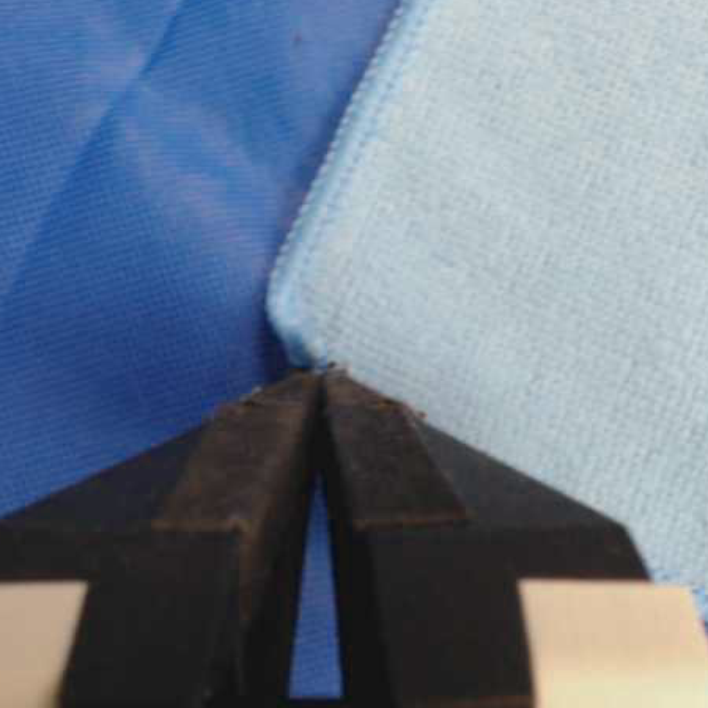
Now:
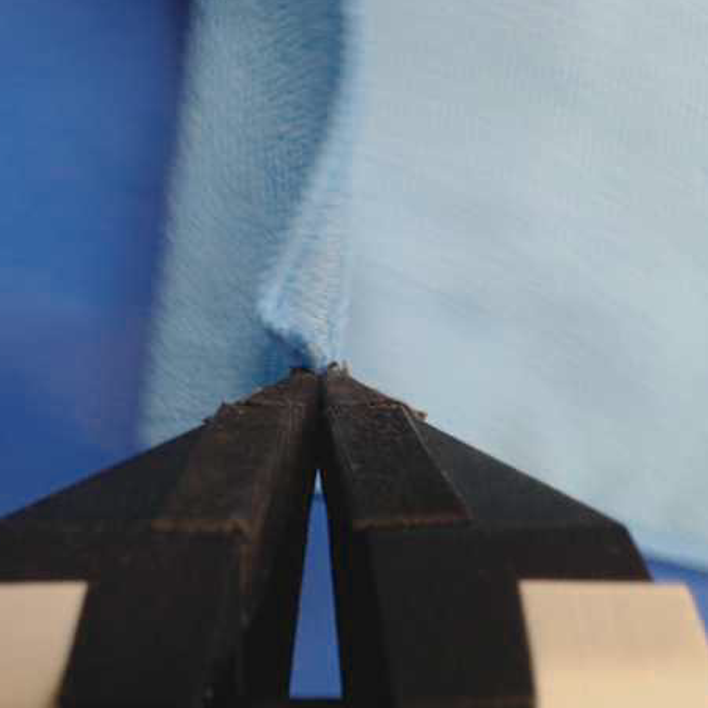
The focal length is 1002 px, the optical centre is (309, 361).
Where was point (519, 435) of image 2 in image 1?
out of view
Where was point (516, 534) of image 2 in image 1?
on the gripper
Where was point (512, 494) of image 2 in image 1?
on the gripper
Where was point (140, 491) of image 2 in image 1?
on the gripper
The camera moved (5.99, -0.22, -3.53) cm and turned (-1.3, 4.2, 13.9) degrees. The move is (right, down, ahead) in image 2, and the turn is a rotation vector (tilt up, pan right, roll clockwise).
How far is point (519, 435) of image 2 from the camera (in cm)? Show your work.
Match in image 1: out of view, so can't triangulate
Depth ≈ 21.0 cm
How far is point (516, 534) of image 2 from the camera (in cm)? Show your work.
Match in image 1: it moves with the camera, so can't triangulate
Depth ≈ 7.8 cm
